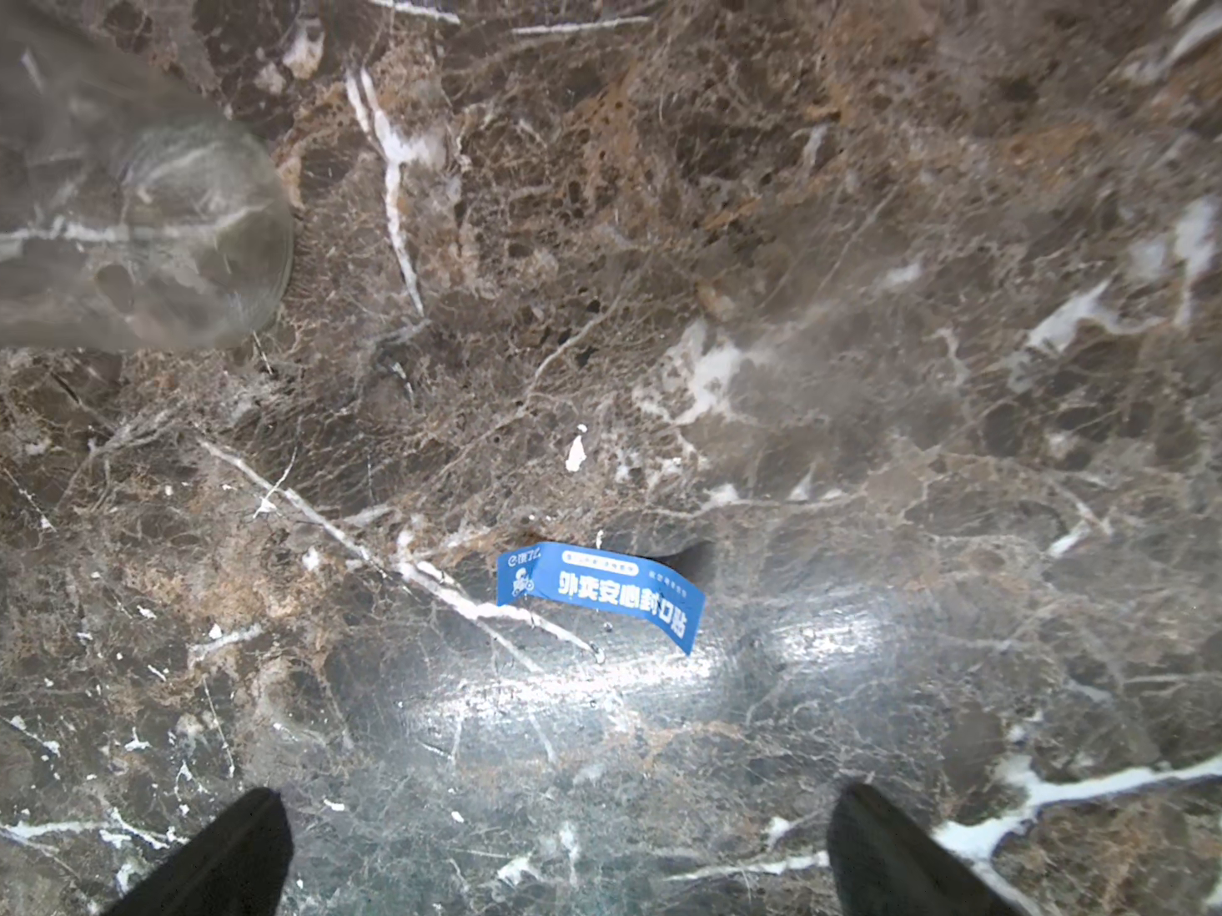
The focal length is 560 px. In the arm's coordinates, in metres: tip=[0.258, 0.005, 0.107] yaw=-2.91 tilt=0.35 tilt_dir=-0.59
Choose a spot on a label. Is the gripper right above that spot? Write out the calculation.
Label: pixel (599, 593)
Spot straight below the gripper: (633, 597)
Offset right in the picture ≈ -0.011 m
Offset up in the picture ≈ 0.000 m
Picture right, in the arm's axes = (cos(yaw), sin(yaw)) = (cos(-2.91), sin(-2.91)) = (-0.973, -0.230)
Picture up, in the arm's axes = (-sin(yaw), cos(yaw)) = (0.230, -0.973)
Move = offset right · picture right + offset up · picture up = -0.011 · (-0.973, -0.230) + 0.000 · (0.230, -0.973) = (0.011, 0.003) m
New position = tip + move = (0.258, 0.005) + (0.011, 0.003) = (0.269, 0.008) m
Distance to move = √(0.011² + 0.003²) = 0.011 m
Lined up (within 0.02 m)? 0.011 < 0.02, so yes
